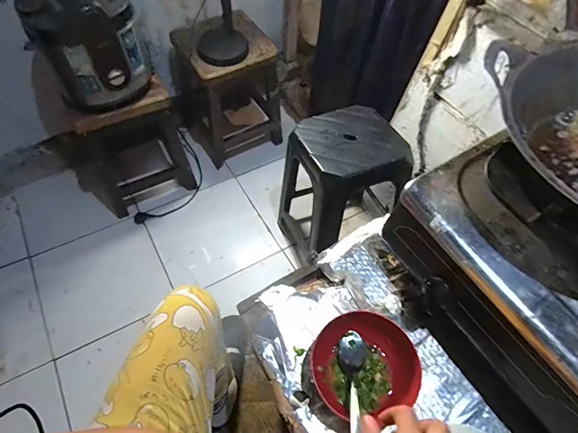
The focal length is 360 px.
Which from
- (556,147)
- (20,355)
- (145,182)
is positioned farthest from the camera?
(145,182)

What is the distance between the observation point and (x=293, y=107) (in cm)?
182.9

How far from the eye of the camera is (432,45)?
977 millimetres

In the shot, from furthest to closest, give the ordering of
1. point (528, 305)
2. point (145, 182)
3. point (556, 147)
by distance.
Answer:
point (145, 182)
point (556, 147)
point (528, 305)

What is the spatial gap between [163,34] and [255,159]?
0.583m

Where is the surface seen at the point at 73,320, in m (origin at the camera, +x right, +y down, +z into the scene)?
(-0.724, 0.350, 1.159)

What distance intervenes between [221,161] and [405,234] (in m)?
1.146

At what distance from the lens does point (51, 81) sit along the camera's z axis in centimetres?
92.9

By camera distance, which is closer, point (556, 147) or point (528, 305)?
point (528, 305)

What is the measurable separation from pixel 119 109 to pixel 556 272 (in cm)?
112.1

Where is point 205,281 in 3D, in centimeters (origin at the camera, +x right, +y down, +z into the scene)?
(-30.4, 23.7, 127.4)

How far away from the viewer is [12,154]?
57.21 inches

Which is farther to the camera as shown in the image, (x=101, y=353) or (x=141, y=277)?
(x=141, y=277)

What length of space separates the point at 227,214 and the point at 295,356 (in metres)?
0.965

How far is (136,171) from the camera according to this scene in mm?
1453

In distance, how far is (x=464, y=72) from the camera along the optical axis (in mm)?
901

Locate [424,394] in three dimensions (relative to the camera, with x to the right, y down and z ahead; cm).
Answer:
(19.3, 25.5, 50.8)

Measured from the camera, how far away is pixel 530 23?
0.788m

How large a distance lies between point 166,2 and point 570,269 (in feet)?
4.521

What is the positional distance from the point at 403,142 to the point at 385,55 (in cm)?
34.7

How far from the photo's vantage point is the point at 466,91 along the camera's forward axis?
0.919 m

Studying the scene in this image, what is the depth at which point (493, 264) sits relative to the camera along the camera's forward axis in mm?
438

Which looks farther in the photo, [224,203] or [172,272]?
[224,203]
